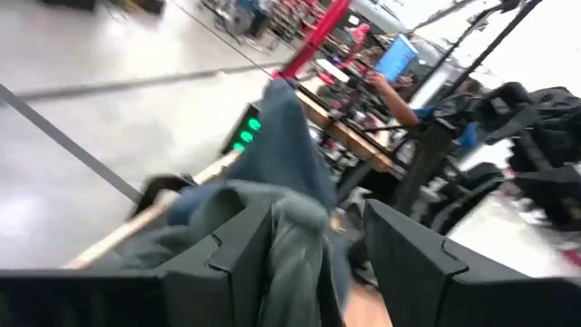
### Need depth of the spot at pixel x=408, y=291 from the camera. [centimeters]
7.4

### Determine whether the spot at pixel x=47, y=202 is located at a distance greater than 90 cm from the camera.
Yes.

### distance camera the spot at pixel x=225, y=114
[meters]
2.787

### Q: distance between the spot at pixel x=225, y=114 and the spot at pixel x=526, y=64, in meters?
3.304

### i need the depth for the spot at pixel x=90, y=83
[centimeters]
200.6

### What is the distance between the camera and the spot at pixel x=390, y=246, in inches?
3.2

